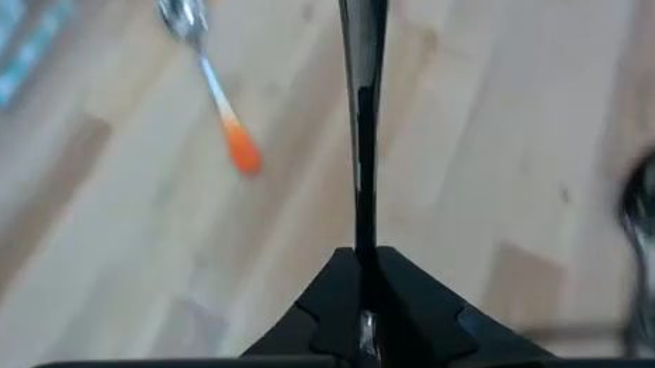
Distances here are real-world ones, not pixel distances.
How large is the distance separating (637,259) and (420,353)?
289mm

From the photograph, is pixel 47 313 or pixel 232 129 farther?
pixel 232 129

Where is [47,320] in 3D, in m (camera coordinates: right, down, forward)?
(-0.164, 0.080, 0.261)

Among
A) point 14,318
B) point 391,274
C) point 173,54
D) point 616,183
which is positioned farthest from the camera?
point 173,54

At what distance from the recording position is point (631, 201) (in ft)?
0.980

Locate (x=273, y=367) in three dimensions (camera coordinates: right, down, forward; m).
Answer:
(-0.004, 0.014, 0.035)

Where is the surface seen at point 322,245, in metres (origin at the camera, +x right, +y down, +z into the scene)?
(-0.003, 0.038, 0.285)

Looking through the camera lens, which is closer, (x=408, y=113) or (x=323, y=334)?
(x=323, y=334)

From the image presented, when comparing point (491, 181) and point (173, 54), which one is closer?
point (491, 181)

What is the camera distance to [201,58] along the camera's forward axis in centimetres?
33.7

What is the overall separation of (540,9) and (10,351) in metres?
0.440

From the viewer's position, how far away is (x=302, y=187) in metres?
0.300

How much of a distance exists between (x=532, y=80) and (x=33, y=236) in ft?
1.179

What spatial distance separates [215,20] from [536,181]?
264 mm

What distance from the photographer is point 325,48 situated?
34.6cm

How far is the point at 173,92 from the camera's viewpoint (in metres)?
0.326

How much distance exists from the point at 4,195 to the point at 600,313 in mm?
382

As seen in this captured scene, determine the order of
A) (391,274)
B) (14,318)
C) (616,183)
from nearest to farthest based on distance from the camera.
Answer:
(391,274) < (14,318) < (616,183)

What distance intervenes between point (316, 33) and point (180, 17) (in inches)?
4.00

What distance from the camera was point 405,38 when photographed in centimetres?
35.2

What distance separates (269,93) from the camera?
0.328m

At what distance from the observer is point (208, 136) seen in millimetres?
312

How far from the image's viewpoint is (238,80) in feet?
1.087
